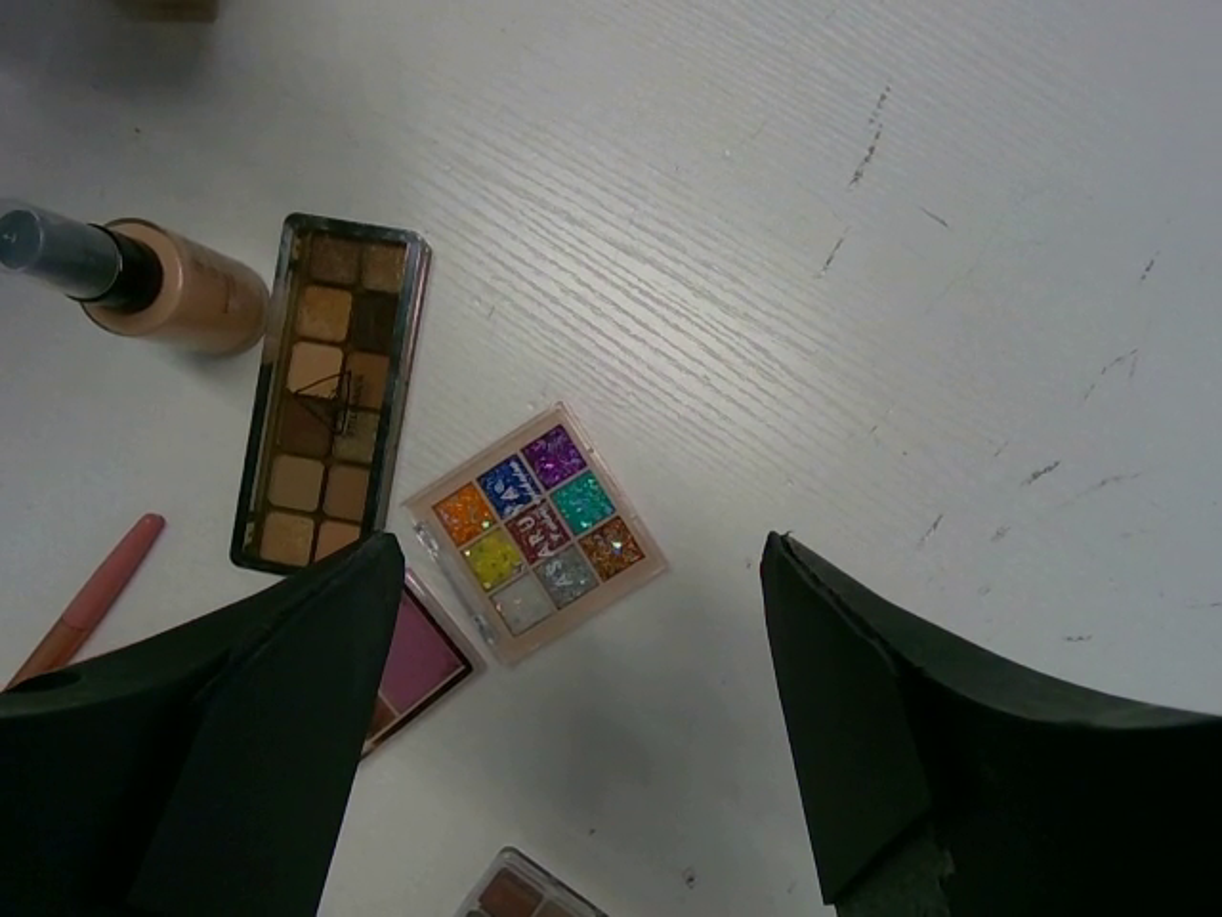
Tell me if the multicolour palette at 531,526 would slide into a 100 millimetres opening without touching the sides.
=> yes
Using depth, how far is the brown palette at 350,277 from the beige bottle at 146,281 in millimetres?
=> approximately 68 millimetres
